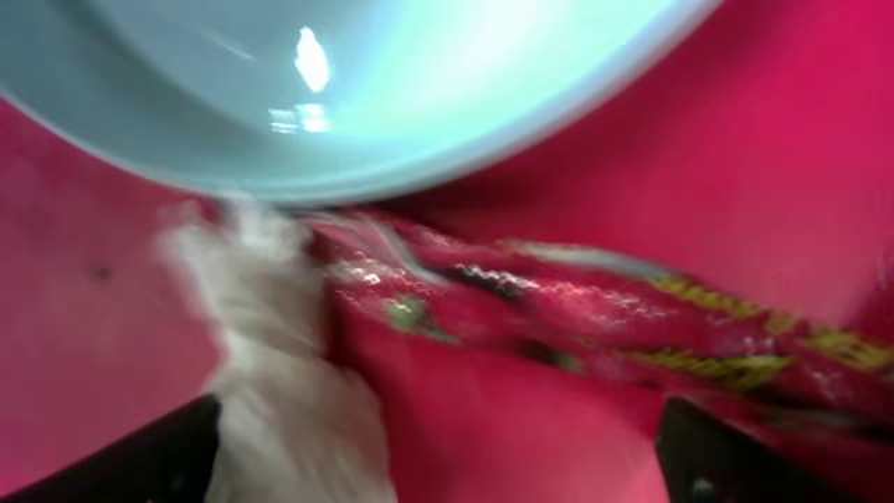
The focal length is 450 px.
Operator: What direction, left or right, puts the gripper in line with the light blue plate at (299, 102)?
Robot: left
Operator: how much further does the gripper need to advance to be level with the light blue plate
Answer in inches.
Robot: 1.2 inches
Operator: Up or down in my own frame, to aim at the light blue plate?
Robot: up
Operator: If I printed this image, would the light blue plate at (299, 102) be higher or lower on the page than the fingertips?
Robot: higher
